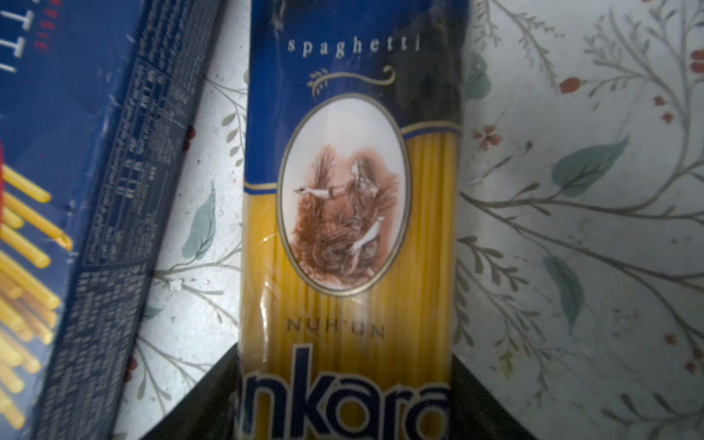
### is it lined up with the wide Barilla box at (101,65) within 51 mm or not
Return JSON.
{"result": false}

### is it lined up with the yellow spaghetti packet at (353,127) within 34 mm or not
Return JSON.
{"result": false}

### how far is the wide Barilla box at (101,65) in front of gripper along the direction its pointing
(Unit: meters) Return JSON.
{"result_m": 0.026}

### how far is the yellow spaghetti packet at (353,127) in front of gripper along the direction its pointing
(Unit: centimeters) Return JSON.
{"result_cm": 1.5}

